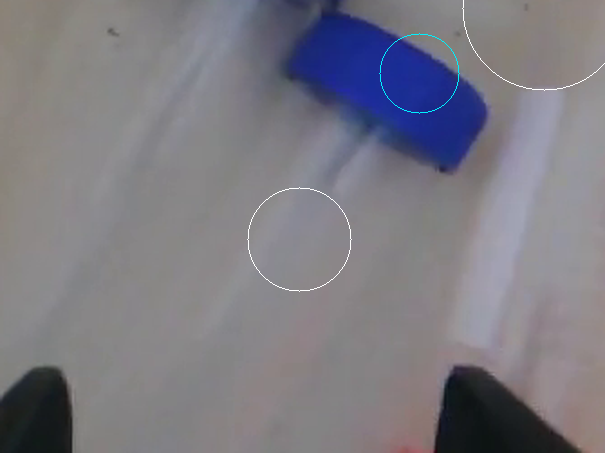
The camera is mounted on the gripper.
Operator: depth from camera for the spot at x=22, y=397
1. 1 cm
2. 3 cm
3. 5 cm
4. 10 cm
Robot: 4
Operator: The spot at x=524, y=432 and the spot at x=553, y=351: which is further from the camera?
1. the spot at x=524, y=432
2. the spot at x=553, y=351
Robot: 2
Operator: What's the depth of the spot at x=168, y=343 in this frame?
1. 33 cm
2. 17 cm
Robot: 2
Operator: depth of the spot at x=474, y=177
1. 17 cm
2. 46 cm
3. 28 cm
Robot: 1
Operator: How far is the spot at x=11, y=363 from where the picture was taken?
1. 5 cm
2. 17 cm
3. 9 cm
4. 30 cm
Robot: 2
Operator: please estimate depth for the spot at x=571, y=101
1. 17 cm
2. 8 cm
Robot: 1
